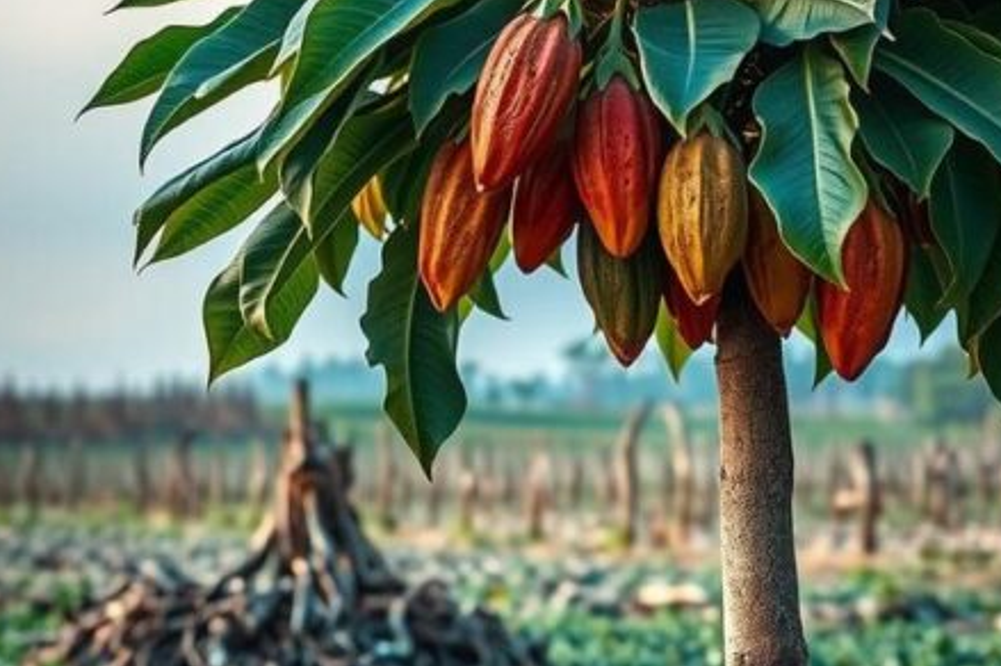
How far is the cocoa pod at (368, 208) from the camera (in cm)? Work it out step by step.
Edges: (367, 182), (382, 239)
True size ≈ 12.8 cm
Size in the image = √((382 - 367)² + (239 - 182)²) = 59 px
Focal length ≈ 1820 px
Distance from the camera = focal length × true size / size in the image = 1820 × 12.8 / 59 = 394.8 cm
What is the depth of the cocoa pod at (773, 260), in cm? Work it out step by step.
Edges: (752, 189), (784, 336)
True size ≈ 27.4 cm
Size in the image = √((784 - 752)² + (336 - 189)²) = 150 px
Distance from the camera = focal length × true size / size in the image = 1820 × 27.4 / 150 = 332.5 cm
